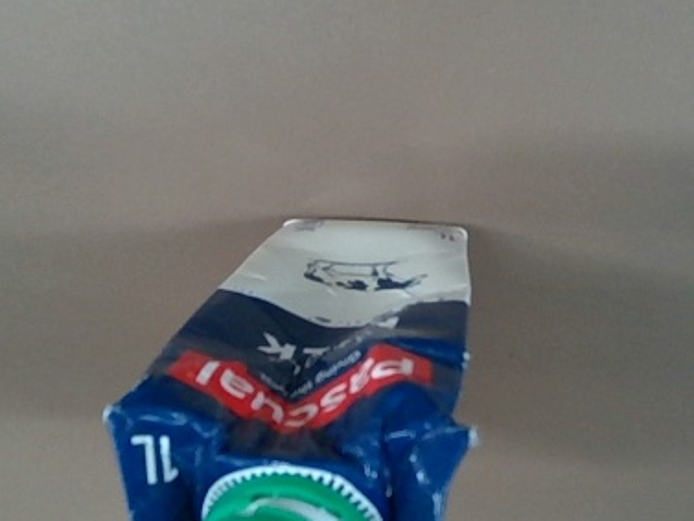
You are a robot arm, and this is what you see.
[request] in the picture how much farther away the spot at [457, 492] is than the spot at [658, 210]
(in meters)
[reply] 0.048 meters behind.
[request] Nearer to camera: the spot at [286, 352], or the spot at [54, 308]?
[reply] The spot at [286, 352].
[request] Give the 3D distance separating the spot at [286, 352] and the spot at [435, 50]. (in meters)
[reply] About 0.171 meters apart.
[request] How far back from the lens is the spot at [435, 50] in meters?
[reply] It's about 0.281 meters away.
[request] Give me the range from the camera to the spot at [573, 161]. (in meters)
[reply] The depth is 0.290 meters.
[request] So how far away from us is the spot at [179, 433] in this picture in meters?
[reply] I'd estimate 0.110 meters.
[request] what's the real distance the spot at [457, 492] to the spot at [573, 161]
(in meters)
[reply] Somewhere around 0.166 meters.
